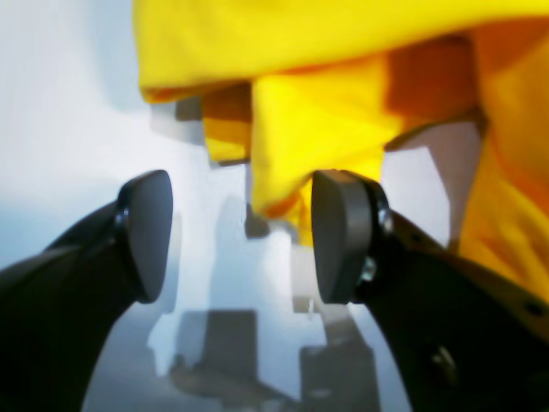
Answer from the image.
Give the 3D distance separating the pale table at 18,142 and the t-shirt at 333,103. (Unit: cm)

15.6 centimeters.

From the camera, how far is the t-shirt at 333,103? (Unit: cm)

12.9 centimeters.

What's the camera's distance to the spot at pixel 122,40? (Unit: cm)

15.3 centimeters.

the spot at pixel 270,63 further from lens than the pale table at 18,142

No.

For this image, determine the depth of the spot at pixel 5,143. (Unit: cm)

14.7 centimeters.

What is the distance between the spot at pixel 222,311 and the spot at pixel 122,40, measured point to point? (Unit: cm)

14.5 centimeters.

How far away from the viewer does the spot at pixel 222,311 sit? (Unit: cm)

14.6 centimeters.

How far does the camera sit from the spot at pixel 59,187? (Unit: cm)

14.6 centimeters.

